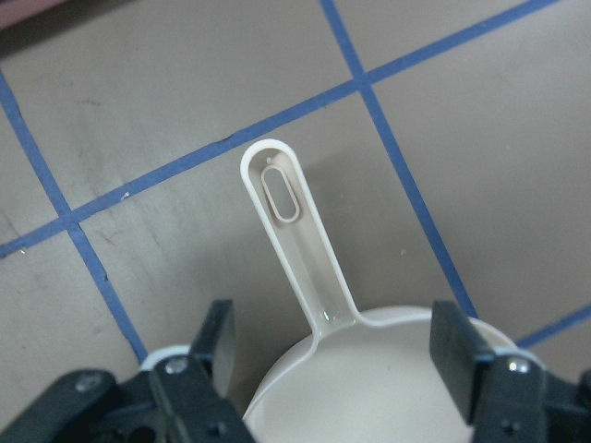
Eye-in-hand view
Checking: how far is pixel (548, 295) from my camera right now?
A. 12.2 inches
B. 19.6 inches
A
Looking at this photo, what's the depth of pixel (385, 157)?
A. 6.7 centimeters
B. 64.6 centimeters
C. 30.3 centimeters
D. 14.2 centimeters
C
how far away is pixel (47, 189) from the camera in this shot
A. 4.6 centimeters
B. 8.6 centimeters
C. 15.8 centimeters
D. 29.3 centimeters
D
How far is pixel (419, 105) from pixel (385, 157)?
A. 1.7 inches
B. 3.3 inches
A
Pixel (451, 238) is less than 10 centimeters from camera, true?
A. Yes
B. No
B
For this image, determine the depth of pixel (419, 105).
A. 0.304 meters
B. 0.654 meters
A
